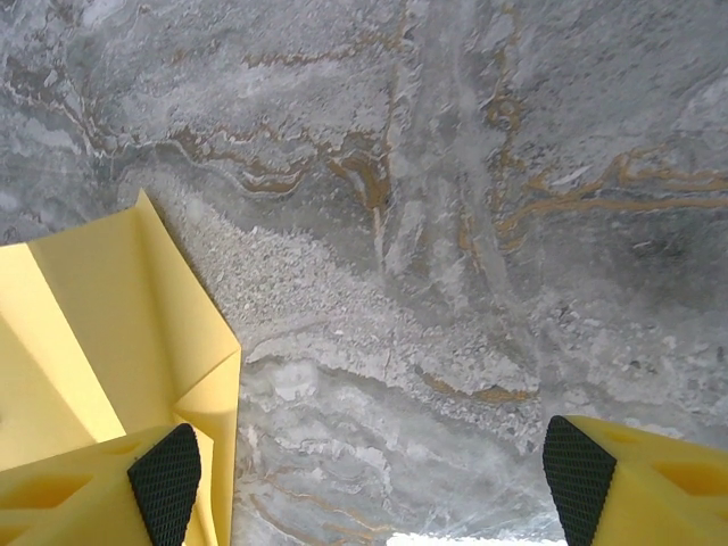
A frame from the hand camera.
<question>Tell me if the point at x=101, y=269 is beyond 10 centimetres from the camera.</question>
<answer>Yes.</answer>
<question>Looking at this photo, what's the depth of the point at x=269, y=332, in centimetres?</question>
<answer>Somewhere near 18.6 centimetres.</answer>
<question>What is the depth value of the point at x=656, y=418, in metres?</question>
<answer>The depth is 0.117 metres.</answer>
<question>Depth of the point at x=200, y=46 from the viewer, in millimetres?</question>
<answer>201 millimetres or so.</answer>
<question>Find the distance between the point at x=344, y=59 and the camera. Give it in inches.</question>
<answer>The point at x=344, y=59 sits about 6.4 inches away.</answer>
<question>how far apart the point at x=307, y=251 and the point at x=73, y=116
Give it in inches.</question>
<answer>They're about 7.6 inches apart.</answer>
